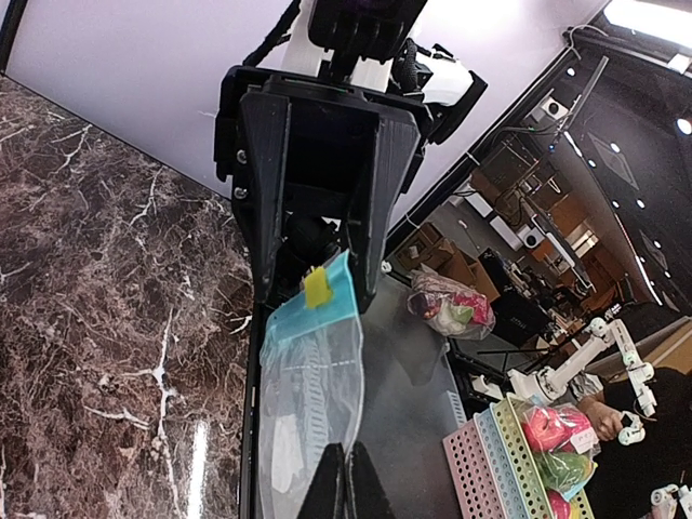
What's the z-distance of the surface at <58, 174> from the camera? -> 44.5 centimetres
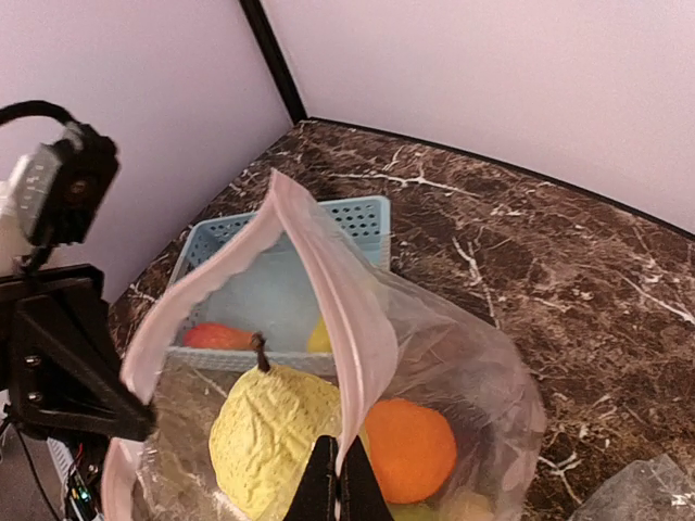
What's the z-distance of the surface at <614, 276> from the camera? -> 37.9 centimetres
